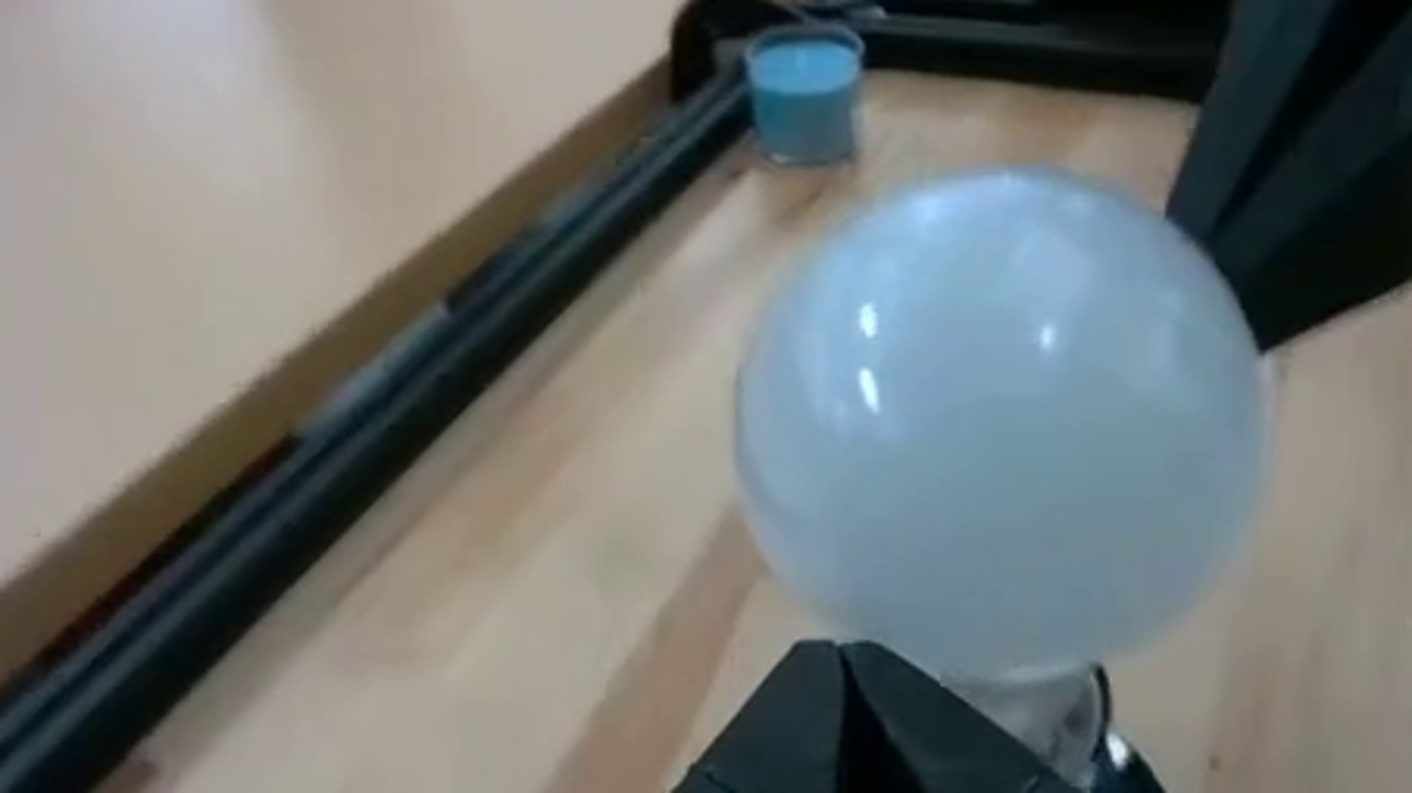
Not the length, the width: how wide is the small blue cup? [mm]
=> Around 45 mm
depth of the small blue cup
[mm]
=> Around 427 mm
